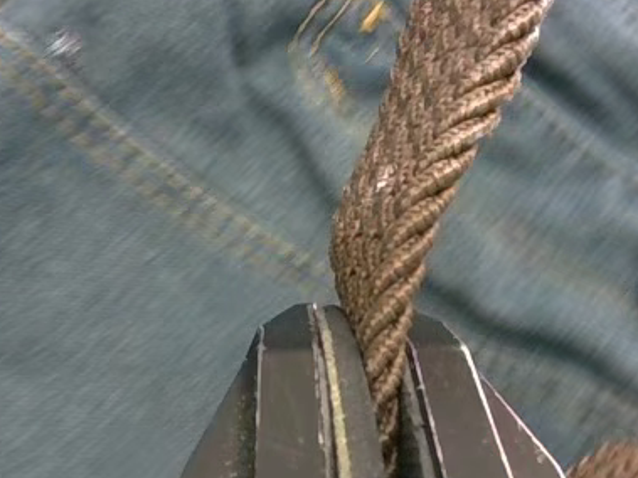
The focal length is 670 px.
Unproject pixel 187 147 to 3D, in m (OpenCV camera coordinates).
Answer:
(-0.035, -0.024, 0.179)

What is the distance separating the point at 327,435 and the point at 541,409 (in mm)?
103

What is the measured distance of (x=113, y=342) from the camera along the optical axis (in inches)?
6.22

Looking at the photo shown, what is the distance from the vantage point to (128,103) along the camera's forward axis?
173 millimetres

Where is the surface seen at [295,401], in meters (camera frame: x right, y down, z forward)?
(-0.002, 0.016, 0.066)

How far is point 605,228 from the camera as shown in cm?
17.1

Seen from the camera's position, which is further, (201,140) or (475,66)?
(201,140)

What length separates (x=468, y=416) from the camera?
6.5 cm

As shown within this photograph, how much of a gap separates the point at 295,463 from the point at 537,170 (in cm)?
13.9

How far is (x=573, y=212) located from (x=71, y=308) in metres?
0.129

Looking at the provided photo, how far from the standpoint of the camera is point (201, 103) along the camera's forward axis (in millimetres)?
180

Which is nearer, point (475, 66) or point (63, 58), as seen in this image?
point (475, 66)

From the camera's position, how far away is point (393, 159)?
81 mm

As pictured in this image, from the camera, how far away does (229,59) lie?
0.596 feet

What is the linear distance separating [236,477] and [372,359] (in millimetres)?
19

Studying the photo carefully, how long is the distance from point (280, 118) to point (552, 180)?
0.247ft

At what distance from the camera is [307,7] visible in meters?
0.189

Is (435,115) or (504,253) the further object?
(504,253)

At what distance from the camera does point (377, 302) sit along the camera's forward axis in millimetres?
75

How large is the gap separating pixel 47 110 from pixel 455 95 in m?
0.121

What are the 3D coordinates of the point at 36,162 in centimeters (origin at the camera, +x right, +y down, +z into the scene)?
(-6.9, -1.8, 16.3)
